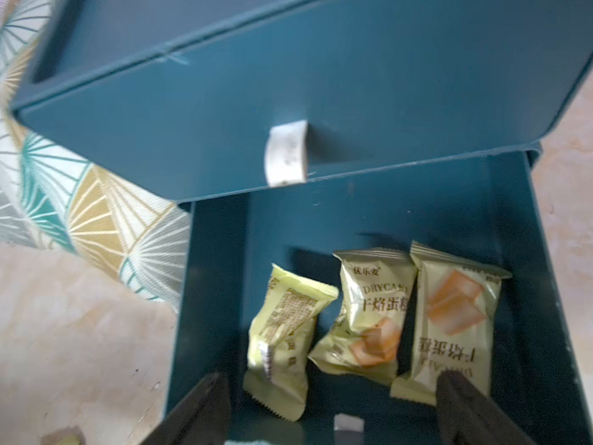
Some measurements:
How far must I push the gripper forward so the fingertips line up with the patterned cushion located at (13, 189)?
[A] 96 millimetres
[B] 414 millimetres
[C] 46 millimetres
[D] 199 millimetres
[D] 199 millimetres
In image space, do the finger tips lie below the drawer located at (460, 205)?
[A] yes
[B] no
[A] yes
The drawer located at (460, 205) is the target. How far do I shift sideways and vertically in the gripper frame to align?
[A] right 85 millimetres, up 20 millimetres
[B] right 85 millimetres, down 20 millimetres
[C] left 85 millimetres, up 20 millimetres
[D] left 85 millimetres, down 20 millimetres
[A] right 85 millimetres, up 20 millimetres
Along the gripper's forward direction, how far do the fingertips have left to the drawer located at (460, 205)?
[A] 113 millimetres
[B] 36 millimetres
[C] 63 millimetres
[A] 113 millimetres
